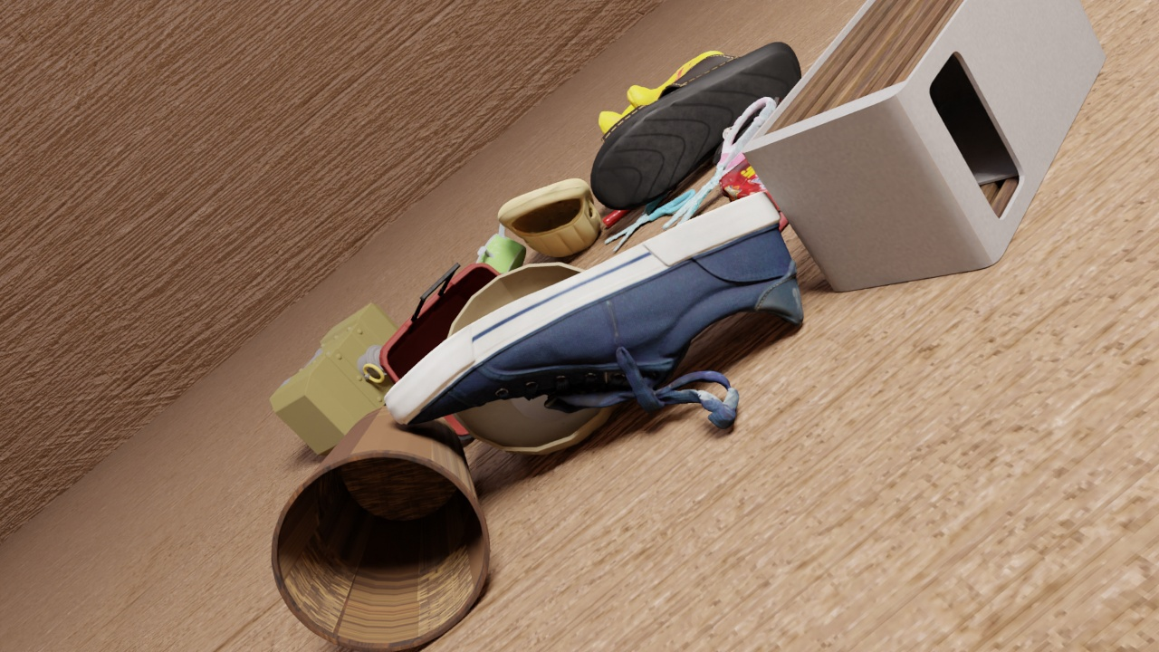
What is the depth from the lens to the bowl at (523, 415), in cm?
64.3
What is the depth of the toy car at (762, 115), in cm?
87.4
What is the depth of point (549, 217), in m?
0.987
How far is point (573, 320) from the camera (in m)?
0.497
